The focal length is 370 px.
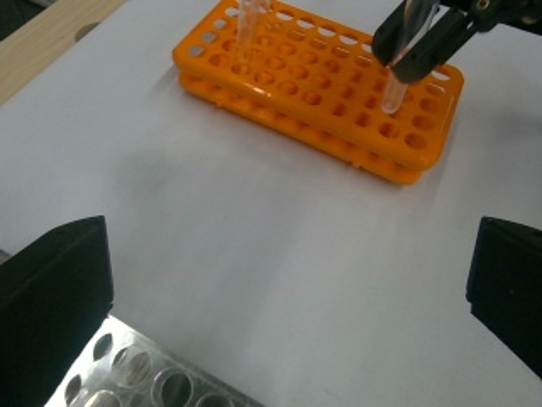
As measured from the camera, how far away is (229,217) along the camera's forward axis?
0.300 metres

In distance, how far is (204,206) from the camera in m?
0.302

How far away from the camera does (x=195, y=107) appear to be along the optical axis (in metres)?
0.353

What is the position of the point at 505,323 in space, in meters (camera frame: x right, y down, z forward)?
(0.050, 0.026, 0.080)

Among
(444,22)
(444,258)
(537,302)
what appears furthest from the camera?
(444,258)

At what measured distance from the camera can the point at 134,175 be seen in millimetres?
310

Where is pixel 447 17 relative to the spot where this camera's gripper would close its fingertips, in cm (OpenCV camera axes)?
(8.1, -9.8, 7.0)

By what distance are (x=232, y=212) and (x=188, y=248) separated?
0.046 m

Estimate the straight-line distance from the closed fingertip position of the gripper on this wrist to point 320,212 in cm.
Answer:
20.1

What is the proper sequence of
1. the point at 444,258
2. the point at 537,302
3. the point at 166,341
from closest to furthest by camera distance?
the point at 537,302
the point at 166,341
the point at 444,258

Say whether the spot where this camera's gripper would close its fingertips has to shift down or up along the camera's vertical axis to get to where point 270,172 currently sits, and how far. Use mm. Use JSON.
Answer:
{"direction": "up", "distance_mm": 34}

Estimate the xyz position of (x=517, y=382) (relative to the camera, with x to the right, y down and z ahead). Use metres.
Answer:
(0.170, 0.124, 0.260)

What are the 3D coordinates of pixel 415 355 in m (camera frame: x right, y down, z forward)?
(0.102, 0.107, 0.262)

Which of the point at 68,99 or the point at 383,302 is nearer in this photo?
the point at 383,302

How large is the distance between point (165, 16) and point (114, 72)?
102 mm

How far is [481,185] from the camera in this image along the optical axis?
1.116 feet

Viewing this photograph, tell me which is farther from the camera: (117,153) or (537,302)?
(117,153)

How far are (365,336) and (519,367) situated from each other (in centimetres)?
11.0

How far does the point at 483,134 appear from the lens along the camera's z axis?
14.57 inches

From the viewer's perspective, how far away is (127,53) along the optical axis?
381 millimetres

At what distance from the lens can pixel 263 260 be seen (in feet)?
0.934

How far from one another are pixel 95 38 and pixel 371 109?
30.4 centimetres

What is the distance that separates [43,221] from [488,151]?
403mm

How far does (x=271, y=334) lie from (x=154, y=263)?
0.101m

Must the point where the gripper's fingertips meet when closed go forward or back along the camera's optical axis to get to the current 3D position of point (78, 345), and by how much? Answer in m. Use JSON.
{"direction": "back", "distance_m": 0.039}

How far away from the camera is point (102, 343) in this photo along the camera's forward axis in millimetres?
178

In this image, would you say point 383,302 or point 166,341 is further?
point 383,302
